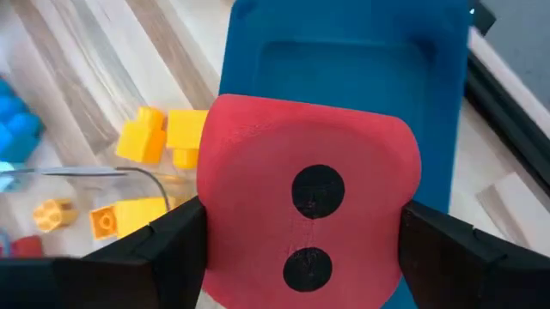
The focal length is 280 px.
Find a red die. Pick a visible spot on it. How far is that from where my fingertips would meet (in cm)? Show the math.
Where the fingertips would meet: at (302, 204), depth ≈ 10.9 cm
Red die: at (309, 215), depth ≈ 9.0 cm
Forward = object depth - fingertip depth = 9.0 - 10.9 = -1.9 cm
Right of the fingertips ≈ 0.0 cm
Down from the fingertips ≈ 0.0 cm
Straight-line distance = √(forward² + right² + down²) = √((-1.9)² + 0.0² + 0.0²) = 1.9 cm
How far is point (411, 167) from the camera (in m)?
0.09
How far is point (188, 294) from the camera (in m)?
0.08
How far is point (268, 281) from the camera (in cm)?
9.3
